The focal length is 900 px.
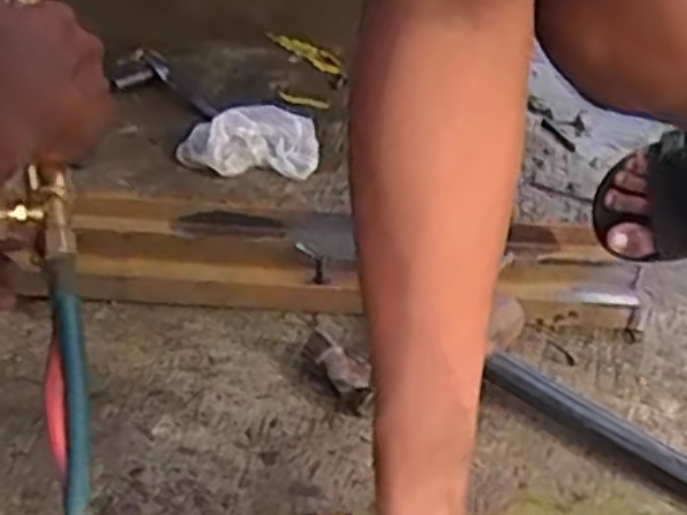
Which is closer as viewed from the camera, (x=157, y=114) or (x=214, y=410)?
(x=214, y=410)

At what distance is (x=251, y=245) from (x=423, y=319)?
75.1 cm

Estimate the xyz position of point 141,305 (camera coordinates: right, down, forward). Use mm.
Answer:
(-225, 54, 1024)

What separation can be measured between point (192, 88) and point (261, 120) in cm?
16.7

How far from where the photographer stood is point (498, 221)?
387 mm

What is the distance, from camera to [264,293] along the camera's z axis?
1040mm

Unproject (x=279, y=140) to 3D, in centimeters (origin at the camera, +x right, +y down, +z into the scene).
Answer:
(-8.8, -16.3, 128.5)

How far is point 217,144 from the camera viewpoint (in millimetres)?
1265

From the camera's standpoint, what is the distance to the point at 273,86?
1.49 meters

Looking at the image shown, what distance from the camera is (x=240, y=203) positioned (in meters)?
1.21

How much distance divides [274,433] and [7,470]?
0.25 meters

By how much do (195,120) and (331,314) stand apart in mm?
482

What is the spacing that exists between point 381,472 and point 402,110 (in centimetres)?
15.8

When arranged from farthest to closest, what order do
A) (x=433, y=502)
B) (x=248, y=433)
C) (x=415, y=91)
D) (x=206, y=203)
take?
(x=206, y=203) → (x=248, y=433) → (x=433, y=502) → (x=415, y=91)

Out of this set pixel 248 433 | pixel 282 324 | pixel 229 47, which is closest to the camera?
pixel 248 433

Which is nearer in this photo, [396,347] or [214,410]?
[396,347]

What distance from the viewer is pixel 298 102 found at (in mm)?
1440

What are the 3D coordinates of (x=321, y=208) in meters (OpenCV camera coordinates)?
(-0.028, -0.064, 1.195)

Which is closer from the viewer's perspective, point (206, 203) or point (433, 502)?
point (433, 502)

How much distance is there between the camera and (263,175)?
4.120ft

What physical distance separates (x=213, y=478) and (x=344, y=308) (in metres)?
0.26

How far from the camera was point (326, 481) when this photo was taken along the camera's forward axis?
838 mm

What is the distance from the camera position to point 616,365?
97.2 cm
